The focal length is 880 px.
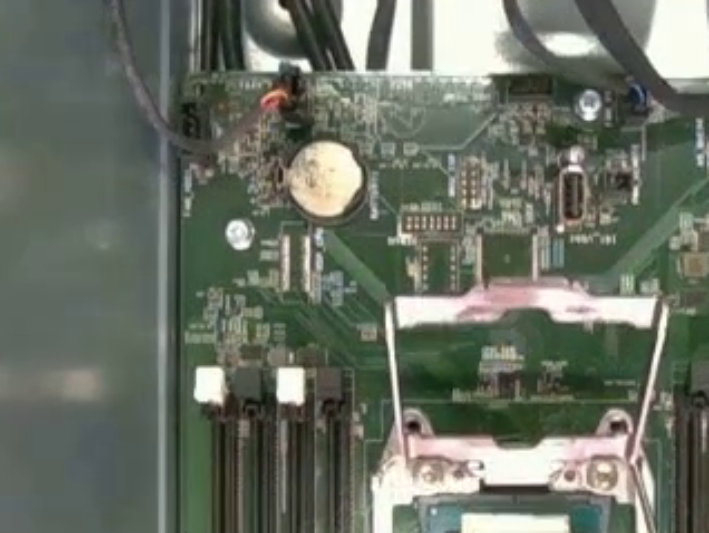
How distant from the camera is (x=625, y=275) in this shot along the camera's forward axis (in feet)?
0.770

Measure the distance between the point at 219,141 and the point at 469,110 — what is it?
67mm

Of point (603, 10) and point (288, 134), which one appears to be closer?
point (603, 10)

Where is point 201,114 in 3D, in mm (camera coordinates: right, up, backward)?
(-40, 41, -251)

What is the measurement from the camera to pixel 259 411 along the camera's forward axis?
0.236 m

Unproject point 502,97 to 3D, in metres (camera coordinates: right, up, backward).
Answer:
(0.041, 0.046, -0.243)

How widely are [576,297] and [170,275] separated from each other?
0.109m

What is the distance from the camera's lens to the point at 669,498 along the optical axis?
22.8cm

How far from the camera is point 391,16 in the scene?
0.262m

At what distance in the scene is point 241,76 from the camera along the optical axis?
0.831 feet

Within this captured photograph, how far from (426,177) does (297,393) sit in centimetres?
6.8

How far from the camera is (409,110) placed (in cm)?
24.6

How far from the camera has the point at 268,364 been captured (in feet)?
0.805

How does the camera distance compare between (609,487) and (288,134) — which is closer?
(609,487)

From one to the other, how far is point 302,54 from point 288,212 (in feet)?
0.165

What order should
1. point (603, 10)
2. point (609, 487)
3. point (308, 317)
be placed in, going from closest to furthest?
1. point (603, 10)
2. point (609, 487)
3. point (308, 317)

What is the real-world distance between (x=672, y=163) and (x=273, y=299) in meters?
0.116

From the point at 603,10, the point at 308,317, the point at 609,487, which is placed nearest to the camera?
the point at 603,10

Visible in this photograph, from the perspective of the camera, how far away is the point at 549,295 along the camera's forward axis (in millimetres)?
233

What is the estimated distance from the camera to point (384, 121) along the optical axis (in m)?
0.246

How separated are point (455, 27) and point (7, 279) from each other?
14.8 centimetres

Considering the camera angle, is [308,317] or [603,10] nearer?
[603,10]

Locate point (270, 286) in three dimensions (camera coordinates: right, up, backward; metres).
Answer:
(-0.022, -0.006, -0.247)
